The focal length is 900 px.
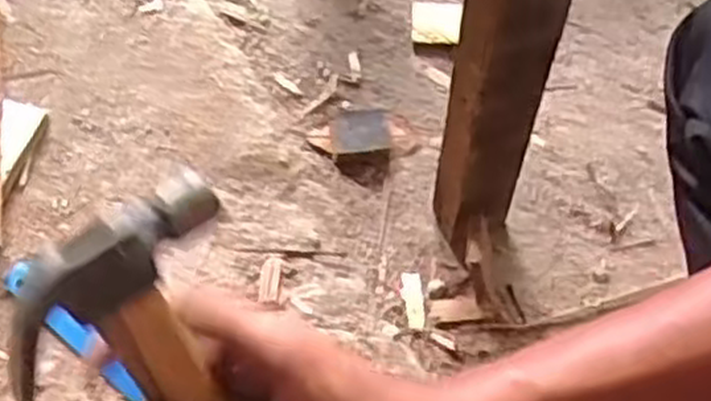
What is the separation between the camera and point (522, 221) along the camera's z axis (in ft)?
2.830

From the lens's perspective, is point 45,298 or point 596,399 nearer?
point 45,298

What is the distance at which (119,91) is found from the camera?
0.897 metres

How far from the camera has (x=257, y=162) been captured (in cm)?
86.6

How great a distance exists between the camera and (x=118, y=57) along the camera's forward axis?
0.917 m

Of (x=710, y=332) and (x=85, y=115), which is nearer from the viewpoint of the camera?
(x=710, y=332)

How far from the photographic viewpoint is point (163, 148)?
859mm

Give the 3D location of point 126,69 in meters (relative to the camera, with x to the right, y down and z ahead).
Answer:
(-0.234, -0.134, 0.910)

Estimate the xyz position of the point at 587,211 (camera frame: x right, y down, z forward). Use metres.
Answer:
(0.224, 0.010, 0.871)

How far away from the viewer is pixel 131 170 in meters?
0.855

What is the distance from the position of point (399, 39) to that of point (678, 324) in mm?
636

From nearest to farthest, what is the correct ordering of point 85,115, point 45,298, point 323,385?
point 45,298 < point 323,385 < point 85,115

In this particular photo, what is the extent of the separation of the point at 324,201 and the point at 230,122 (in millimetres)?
123

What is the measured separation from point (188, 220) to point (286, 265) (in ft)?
1.569

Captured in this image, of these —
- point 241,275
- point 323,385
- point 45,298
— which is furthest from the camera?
point 241,275

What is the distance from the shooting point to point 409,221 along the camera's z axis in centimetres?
87.4

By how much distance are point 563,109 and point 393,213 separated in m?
0.218

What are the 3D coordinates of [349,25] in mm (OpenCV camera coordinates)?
(-7, -194, 987)

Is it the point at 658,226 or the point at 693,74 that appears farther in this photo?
the point at 658,226

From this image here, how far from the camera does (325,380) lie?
1.180ft

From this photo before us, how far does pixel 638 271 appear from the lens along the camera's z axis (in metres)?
0.838

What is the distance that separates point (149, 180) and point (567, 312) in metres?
0.404

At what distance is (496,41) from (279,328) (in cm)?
31.0
